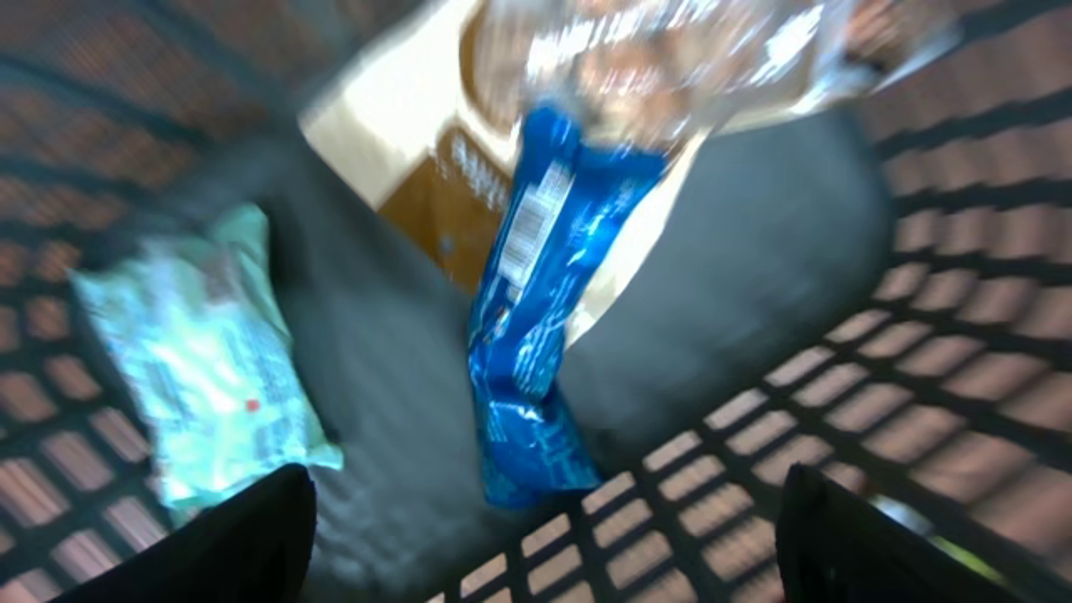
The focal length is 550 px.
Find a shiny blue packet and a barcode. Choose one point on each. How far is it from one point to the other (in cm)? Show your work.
Shiny blue packet: at (582, 185), depth ≈ 21.1 cm
Barcode: at (545, 198), depth ≈ 21.2 cm
Offset in the image plane ≈ 1.5 cm
Depth offset = 21.2 - 21.1 = 0.1 cm
Total distance = √(offset in the image plane² + depth offset²) = √(1.5² + 0.1²) = 1.5 cm
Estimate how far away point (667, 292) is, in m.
0.275
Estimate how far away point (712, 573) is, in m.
0.194
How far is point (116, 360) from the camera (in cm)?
24.8
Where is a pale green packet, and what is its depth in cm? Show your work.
Location: (180, 307)
Edges: (131, 388), (290, 337)
Apparent size = √((290 - 131)² + (388 - 337)²) = 167 px
Physical size ≈ 7.0 cm
Depth = focal length × physical size / apparent size = 550 × 7.0 / 167 = 23.1 cm
